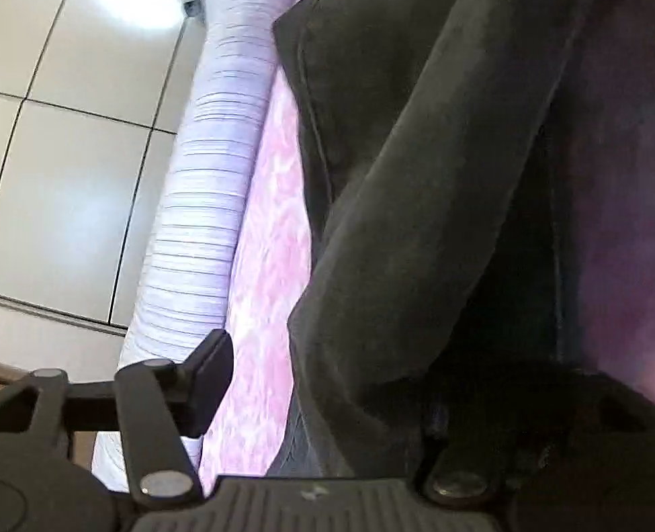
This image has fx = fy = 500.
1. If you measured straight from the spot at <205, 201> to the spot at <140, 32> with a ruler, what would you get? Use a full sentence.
The Euclidean distance from the spot at <205, 201> to the spot at <140, 32> measures 5.6 feet.
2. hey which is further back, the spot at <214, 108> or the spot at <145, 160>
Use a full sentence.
Measured from the camera, the farther of the spot at <214, 108> and the spot at <145, 160> is the spot at <145, 160>.
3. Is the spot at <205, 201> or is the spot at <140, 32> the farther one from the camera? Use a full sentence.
Between the spot at <205, 201> and the spot at <140, 32>, the one lying at greater depth is the spot at <140, 32>.
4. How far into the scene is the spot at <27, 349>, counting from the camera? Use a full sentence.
From where the picture was taken, the spot at <27, 349> is about 6.1 feet away.
